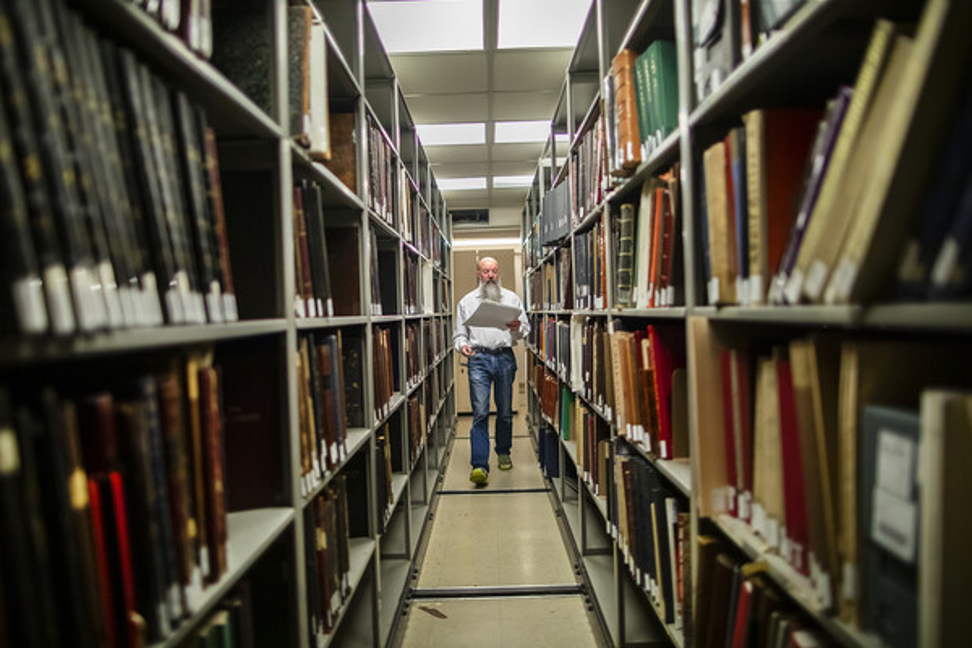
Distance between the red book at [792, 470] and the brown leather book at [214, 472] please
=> around 96.0 cm
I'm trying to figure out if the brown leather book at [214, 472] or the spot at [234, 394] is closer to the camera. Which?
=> the brown leather book at [214, 472]
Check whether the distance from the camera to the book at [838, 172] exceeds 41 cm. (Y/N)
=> Y
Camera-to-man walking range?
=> around 442.7 cm
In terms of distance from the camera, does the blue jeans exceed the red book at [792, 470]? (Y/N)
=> Y
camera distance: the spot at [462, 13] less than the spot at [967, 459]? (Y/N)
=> N
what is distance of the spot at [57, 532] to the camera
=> around 72.2 cm
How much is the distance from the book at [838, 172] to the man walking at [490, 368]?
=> around 364.7 cm
